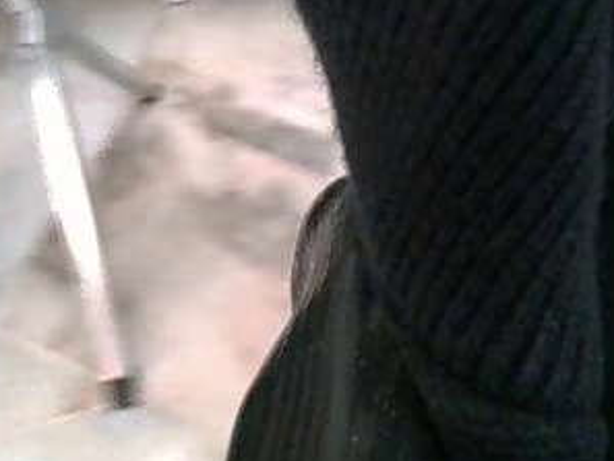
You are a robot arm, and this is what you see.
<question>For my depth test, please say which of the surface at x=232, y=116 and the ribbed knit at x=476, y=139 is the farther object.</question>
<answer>surface at x=232, y=116</answer>
